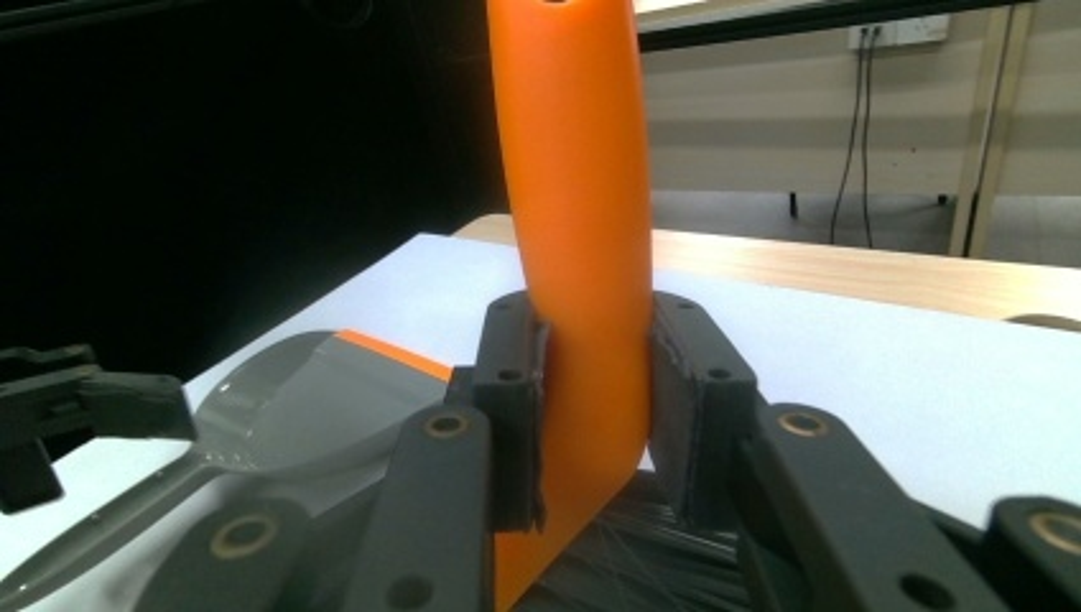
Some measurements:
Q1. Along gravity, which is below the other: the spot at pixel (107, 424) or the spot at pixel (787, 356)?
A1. spot at pixel (787, 356)

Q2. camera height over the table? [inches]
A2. 9.1

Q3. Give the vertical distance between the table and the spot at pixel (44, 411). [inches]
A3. 5.6

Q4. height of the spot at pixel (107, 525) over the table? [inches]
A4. 1.4

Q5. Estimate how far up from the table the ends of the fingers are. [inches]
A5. 6.5

